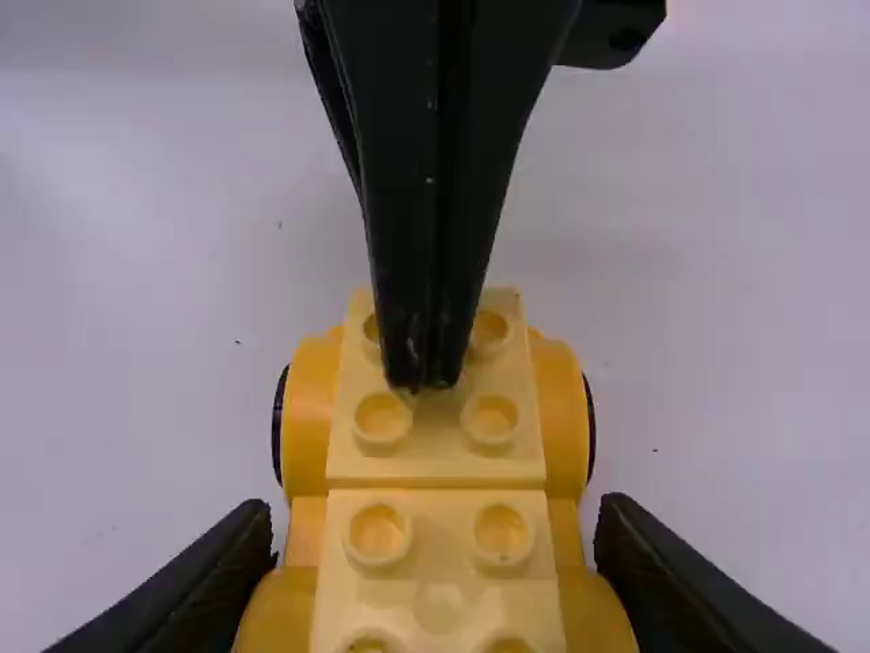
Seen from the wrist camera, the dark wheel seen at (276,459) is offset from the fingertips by 1.2in to the left.
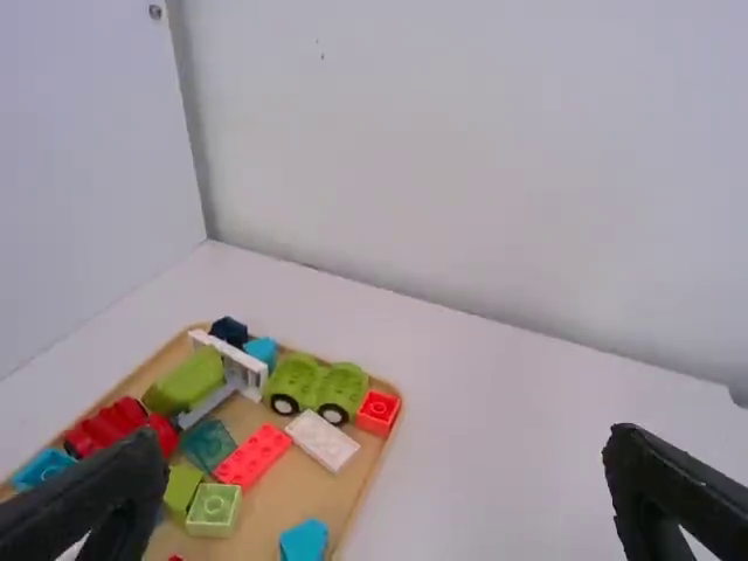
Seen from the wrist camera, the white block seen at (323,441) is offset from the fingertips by 2.2in to the left.
